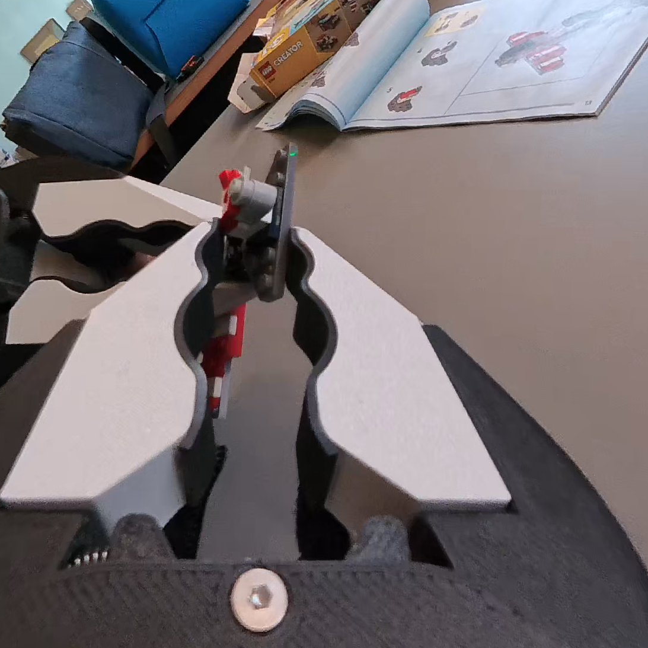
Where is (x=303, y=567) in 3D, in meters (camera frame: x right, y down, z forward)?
(-0.003, 0.027, 0.057)

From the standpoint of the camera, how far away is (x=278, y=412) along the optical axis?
9.82 inches

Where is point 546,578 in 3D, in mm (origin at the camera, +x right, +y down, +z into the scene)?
(26, 29, 65)

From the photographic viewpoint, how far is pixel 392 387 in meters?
0.085

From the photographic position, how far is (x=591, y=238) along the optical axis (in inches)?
7.82

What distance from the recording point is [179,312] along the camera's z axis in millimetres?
94

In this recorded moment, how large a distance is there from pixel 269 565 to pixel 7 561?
0.031 meters

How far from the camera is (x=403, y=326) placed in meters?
0.099

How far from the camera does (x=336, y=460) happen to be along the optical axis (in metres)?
0.073

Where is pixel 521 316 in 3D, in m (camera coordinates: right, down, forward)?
(0.074, -0.005, 0.199)

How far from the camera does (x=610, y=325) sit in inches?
6.98

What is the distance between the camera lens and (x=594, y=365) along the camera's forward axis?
173 mm

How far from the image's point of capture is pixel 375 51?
0.370 m
